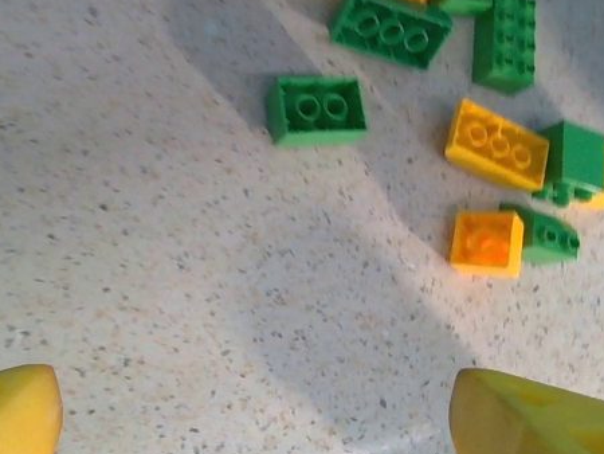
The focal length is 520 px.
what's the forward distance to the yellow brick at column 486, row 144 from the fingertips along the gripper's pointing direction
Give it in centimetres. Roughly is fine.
22 centimeters
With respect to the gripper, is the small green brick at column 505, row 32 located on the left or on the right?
right
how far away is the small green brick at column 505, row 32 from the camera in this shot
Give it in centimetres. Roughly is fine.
32 centimeters
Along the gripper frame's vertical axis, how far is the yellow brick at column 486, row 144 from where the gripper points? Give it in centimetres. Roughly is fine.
down: 4 centimeters
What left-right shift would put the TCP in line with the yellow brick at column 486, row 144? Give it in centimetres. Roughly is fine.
right: 14 centimeters
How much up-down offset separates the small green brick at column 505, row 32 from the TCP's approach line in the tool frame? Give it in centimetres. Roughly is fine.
up: 2 centimeters
